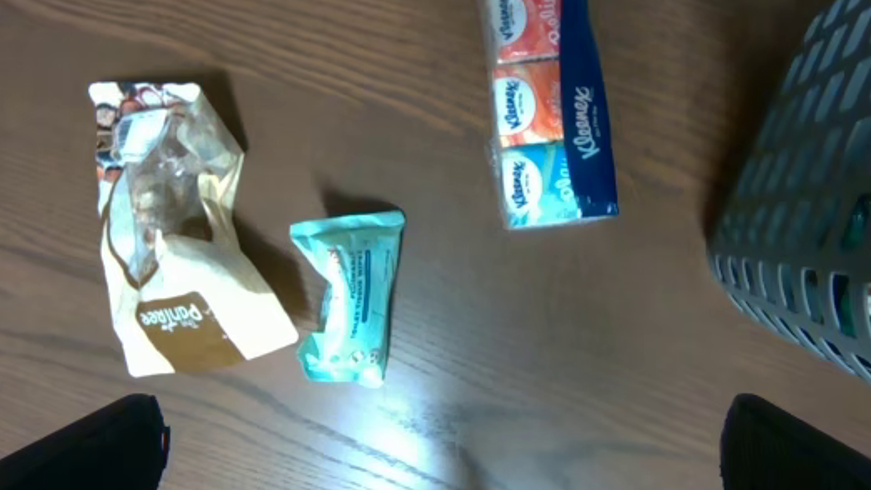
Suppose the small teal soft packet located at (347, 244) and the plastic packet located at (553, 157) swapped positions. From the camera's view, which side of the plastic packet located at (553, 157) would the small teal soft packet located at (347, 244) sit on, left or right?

right

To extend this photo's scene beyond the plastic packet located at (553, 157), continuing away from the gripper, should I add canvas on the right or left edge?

right

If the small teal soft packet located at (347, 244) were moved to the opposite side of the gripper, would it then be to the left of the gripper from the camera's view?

no

